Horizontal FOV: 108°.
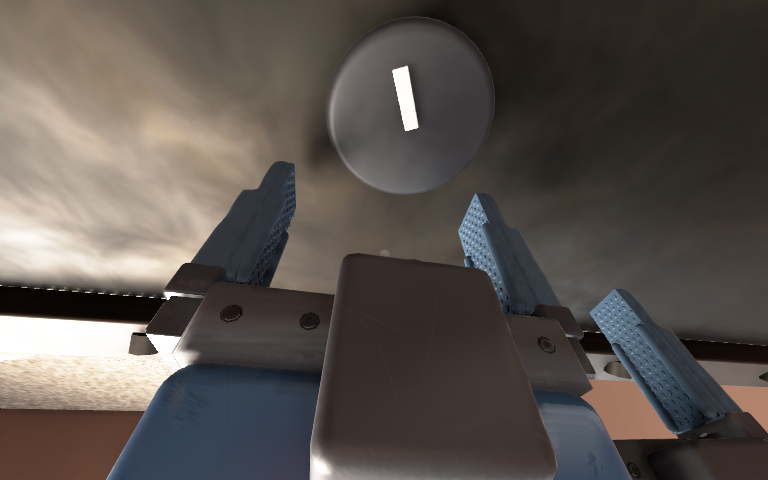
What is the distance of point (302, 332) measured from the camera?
65 millimetres

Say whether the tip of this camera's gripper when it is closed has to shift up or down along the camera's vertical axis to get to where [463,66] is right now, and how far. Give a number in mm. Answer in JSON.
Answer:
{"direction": "up", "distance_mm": 45}

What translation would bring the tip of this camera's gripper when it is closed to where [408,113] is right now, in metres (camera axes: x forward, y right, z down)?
(-0.039, 0.010, -0.031)

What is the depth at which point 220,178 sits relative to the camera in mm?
165

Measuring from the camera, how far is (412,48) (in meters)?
0.10

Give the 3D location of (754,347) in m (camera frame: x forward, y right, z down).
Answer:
(0.334, 0.436, 0.126)

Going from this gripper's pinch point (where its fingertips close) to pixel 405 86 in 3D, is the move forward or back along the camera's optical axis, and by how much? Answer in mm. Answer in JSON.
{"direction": "back", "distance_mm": 45}

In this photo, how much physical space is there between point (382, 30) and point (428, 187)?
0.226 ft

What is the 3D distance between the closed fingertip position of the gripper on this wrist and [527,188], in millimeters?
94

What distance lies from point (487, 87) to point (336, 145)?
2.66 inches

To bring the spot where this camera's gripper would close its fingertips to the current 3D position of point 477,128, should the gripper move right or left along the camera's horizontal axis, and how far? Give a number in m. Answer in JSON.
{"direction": "right", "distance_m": 0.042}

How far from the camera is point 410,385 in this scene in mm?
39

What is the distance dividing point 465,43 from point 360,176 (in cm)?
6.8

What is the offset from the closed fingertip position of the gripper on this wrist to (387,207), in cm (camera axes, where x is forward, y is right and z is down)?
(2.7, 0.2, 0.1)

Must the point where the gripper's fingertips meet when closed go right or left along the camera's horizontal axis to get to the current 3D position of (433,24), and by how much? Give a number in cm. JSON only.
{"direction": "right", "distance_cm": 1.8}

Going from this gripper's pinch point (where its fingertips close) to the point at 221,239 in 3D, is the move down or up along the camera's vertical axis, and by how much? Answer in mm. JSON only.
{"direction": "down", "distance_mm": 22}

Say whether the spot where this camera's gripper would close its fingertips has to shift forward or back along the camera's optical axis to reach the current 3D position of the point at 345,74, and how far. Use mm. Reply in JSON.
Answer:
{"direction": "back", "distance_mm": 47}

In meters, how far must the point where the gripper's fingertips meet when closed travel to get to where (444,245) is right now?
0.07

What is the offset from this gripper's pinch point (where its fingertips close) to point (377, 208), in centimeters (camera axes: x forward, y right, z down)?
(2.7, -0.4, 0.2)

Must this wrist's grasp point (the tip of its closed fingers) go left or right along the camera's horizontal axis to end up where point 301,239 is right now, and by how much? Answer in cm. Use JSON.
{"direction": "left", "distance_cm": 5.7}
